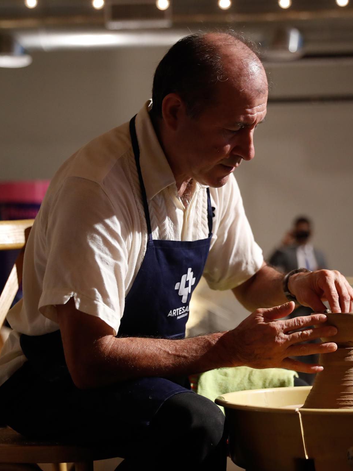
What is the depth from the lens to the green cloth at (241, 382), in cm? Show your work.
Edge pixels: (197, 389), (295, 371)
Actual size across the line of sight ≈ 26.4 cm
Apparent size = √((295 − 197)² + (389 − 371)²) = 100 px
Focal length ≈ 670 px
Distance = focal length × actual size ÷ apparent size = 670 × 26.4 ÷ 100 = 176.9 cm
